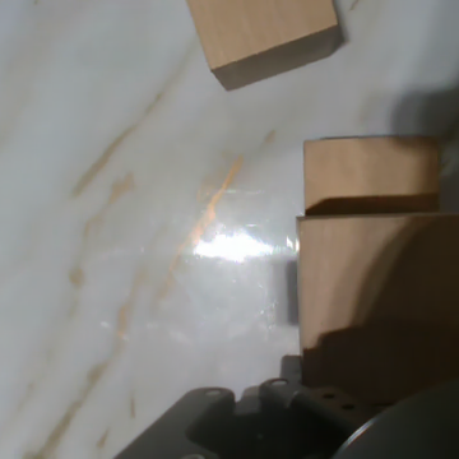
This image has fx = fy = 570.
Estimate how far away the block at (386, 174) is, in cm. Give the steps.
Physical size ≈ 5.5 cm
Endpoints: (305, 177), (438, 173)
Size in the image = √((438 − 305)² + (177 − 173)²) = 133 px
Distance = focal length × physical size ÷ size in the image = 570 × 5.5 ÷ 133 = 23.6 cm
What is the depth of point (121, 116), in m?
0.306
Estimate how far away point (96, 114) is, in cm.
30.6
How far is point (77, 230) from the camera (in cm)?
30.9
